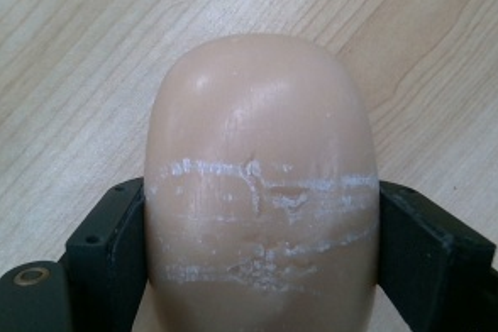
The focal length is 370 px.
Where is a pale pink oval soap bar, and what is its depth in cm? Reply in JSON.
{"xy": [263, 183], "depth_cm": 7.3}
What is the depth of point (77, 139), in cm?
11.4
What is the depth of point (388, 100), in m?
0.12
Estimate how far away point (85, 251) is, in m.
0.07
